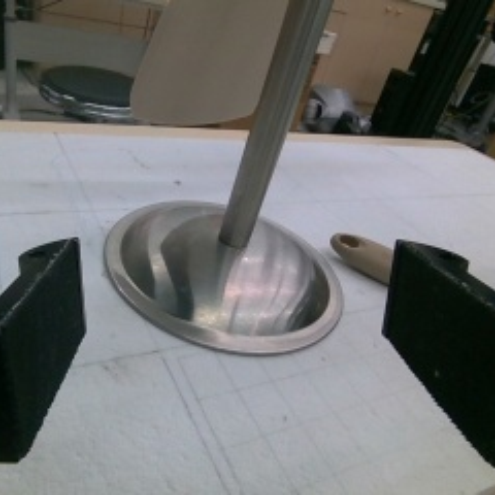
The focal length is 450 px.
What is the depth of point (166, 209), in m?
0.314
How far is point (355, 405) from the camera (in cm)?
21.0
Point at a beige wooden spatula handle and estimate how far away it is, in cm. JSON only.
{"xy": [366, 254], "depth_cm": 30.1}
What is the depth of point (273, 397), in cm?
20.5
